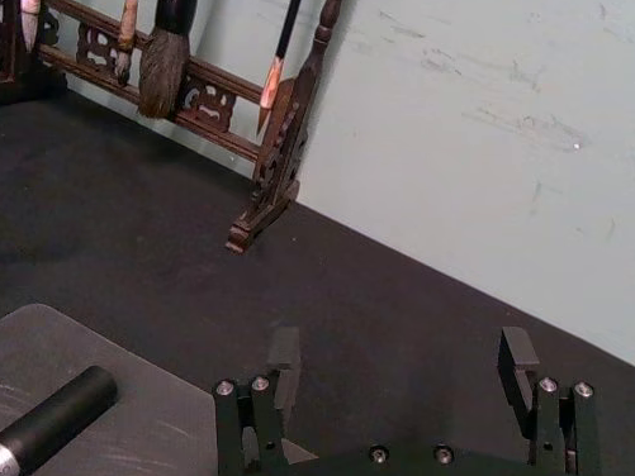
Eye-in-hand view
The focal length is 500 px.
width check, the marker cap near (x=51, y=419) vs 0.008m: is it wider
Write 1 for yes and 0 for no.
1
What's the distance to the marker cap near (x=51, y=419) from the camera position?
roughly 20.6cm
